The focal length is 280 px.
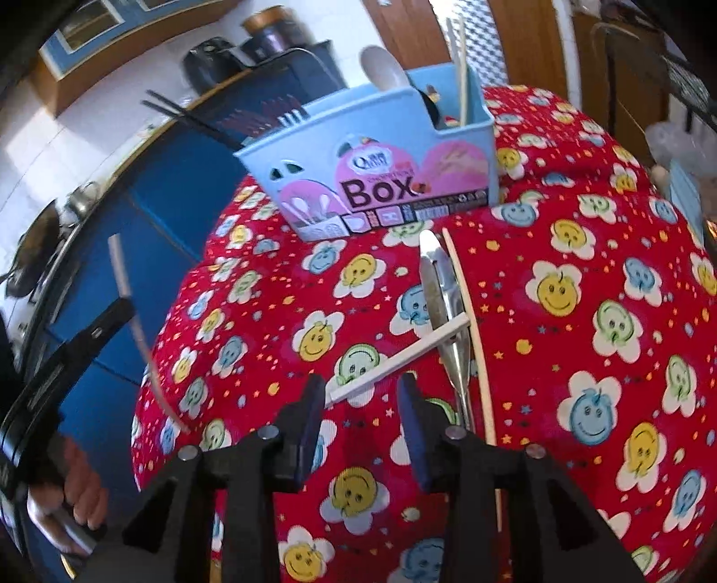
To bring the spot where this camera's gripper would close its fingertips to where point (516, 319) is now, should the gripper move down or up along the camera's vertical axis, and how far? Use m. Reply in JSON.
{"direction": "up", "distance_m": 0.032}

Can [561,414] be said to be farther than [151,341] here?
No

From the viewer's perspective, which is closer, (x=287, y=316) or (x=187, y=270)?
(x=287, y=316)

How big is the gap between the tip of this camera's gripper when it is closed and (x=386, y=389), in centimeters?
2.6

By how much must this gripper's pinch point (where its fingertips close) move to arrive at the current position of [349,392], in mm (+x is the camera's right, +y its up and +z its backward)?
(-7, -11, -27)

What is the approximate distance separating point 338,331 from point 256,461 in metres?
0.124

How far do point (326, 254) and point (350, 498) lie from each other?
0.182 m

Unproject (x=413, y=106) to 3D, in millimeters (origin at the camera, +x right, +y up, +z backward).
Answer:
(33, 124, -130)

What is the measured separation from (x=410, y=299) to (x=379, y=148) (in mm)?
103

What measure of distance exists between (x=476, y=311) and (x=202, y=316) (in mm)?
260

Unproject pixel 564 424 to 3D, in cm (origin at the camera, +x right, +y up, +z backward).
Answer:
(10.0, -5.5, -9.8)

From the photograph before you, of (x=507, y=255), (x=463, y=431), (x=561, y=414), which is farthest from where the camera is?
(x=507, y=255)

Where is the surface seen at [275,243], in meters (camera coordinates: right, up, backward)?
(-0.095, 0.078, -0.296)

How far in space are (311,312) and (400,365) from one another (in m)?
0.083

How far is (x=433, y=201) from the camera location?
19.3 centimetres

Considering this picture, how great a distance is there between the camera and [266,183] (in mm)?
197

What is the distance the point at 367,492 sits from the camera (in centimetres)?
12.2

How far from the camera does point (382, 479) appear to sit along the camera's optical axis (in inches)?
4.87

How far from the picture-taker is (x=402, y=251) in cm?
19.6

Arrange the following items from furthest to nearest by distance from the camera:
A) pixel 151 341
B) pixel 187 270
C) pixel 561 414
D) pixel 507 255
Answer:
pixel 187 270 > pixel 151 341 > pixel 507 255 > pixel 561 414

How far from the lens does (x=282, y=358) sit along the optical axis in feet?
0.624

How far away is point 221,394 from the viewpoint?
0.641 feet

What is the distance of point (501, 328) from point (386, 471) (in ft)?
0.324

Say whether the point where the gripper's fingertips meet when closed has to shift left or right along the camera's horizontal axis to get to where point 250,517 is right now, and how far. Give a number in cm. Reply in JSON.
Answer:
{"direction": "left", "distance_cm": 2.6}

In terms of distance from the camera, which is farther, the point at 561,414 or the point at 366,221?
the point at 366,221

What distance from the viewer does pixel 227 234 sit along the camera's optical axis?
1.089ft

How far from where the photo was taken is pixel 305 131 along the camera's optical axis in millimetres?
151
